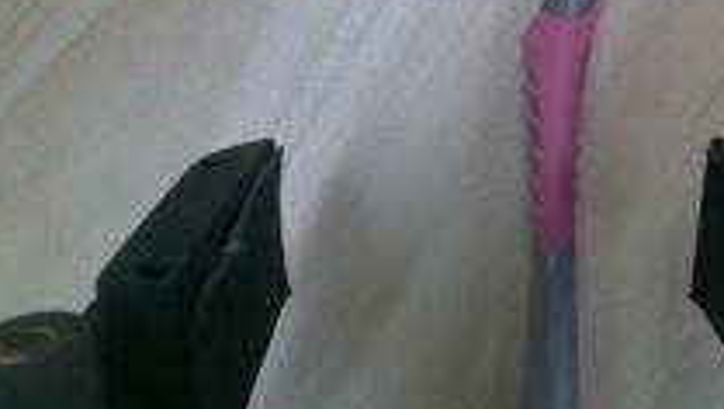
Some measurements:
> Give me the depth of the toothbrush at (552, 129). (in millimeters) Number only.
120
> Give me the depth of the spot at (535, 213). (in millimeters) Number only.
124
> Give me the depth of the spot at (261, 202). (in millimeters) Number only.
93
